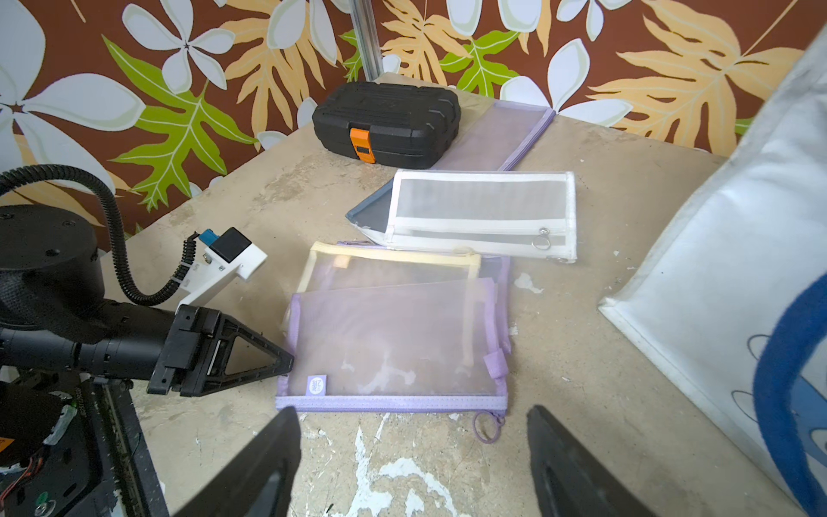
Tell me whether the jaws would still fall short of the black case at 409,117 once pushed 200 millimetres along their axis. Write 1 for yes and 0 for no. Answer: 1
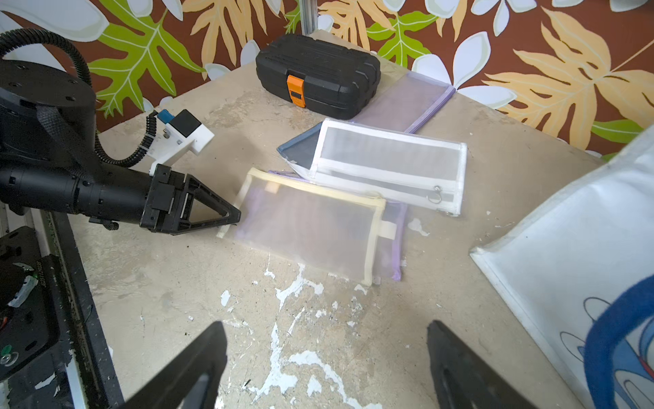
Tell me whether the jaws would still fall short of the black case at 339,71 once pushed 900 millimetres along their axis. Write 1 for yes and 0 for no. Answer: 0
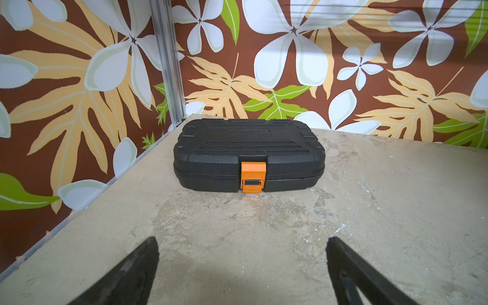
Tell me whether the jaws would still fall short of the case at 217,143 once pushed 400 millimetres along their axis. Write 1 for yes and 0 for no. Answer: 0
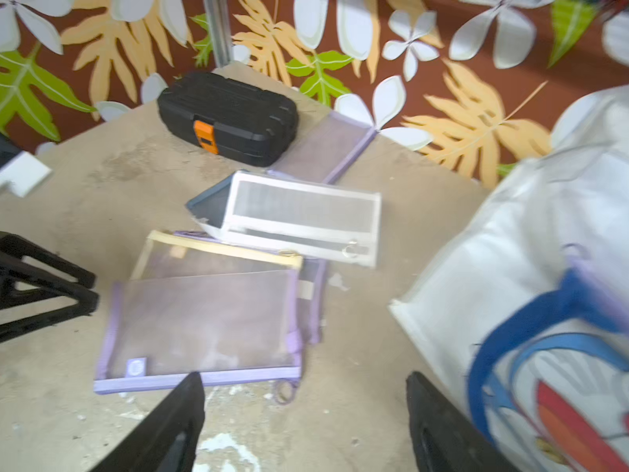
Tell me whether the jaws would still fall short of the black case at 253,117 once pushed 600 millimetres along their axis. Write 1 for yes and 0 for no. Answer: 0
